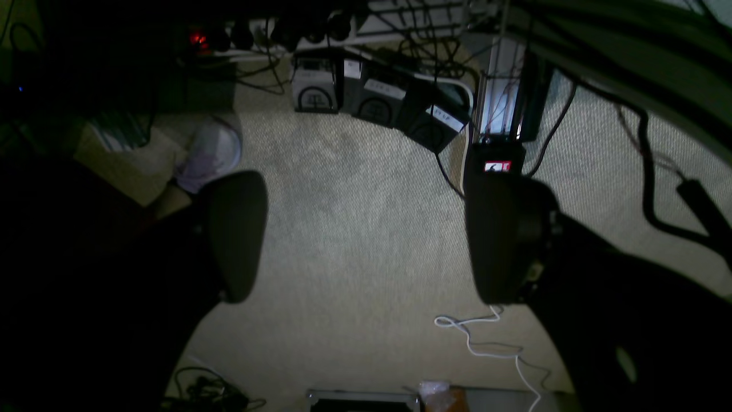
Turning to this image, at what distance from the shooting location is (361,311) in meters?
0.44

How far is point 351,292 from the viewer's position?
0.42 metres
